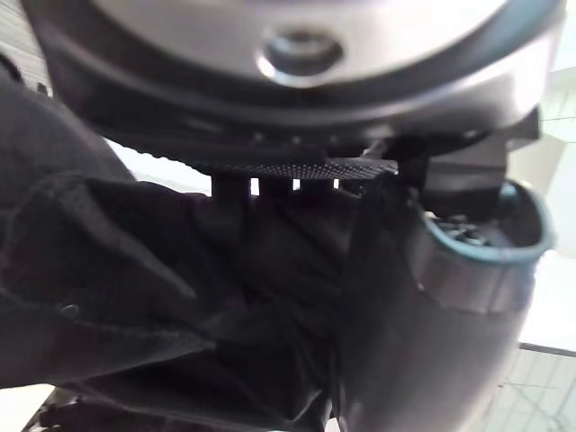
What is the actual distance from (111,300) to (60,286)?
0.054ft

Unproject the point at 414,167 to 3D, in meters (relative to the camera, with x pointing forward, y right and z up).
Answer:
(0.058, 0.025, 0.013)

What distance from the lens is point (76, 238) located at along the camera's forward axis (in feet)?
0.29

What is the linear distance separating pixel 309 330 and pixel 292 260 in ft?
0.09

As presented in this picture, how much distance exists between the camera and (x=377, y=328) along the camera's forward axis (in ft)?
0.21

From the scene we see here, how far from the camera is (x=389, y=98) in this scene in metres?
0.05

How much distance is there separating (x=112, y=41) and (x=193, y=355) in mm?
91

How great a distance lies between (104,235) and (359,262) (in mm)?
87

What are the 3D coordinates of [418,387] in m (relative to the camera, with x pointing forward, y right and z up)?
(0.061, 0.027, -0.036)

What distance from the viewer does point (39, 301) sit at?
86 millimetres

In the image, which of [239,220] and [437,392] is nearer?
[437,392]

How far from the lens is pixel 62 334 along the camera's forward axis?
0.09 meters

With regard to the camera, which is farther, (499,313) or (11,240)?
(11,240)

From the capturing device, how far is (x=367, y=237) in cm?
6.8

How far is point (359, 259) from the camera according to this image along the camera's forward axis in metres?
0.07

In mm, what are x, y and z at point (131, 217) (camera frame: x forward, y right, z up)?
(98, -61, 5)

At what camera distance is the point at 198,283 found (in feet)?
0.32

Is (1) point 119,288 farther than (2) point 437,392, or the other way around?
(1) point 119,288

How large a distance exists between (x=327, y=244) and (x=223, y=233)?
0.04m

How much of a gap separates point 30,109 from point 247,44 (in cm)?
12.3

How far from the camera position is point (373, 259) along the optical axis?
6.5 cm
